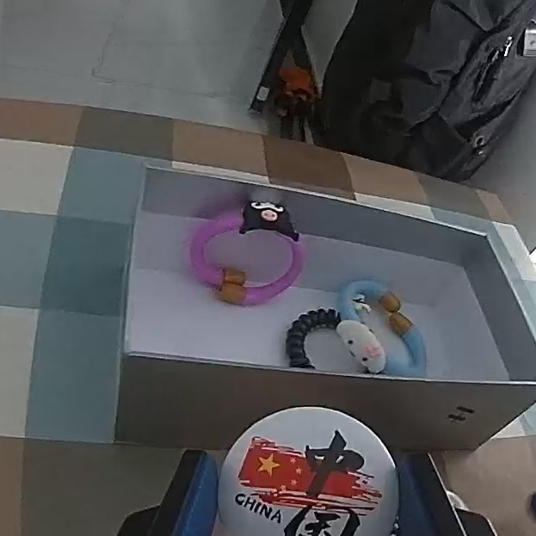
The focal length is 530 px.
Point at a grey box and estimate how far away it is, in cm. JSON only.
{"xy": [218, 400], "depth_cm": 17.9}
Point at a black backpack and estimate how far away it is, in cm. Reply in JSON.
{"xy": [477, 36], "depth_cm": 44.9}
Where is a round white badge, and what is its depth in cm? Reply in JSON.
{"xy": [306, 493], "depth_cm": 10.8}
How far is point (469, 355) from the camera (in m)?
0.27
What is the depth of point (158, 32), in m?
1.27
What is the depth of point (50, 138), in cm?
28.2
